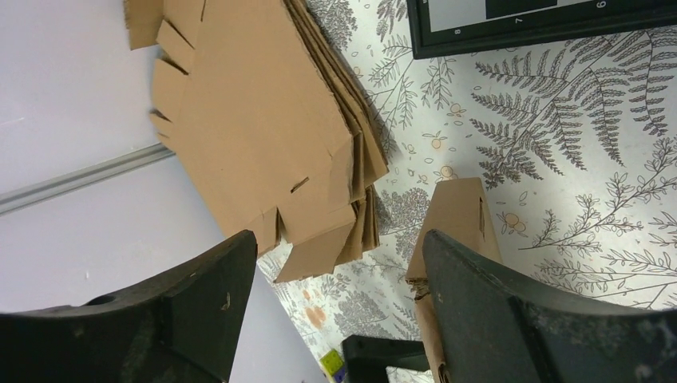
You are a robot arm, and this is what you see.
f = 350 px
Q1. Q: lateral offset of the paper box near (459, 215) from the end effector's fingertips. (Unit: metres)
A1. 0.070 m to the right

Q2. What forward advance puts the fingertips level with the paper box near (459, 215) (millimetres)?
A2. 40 mm

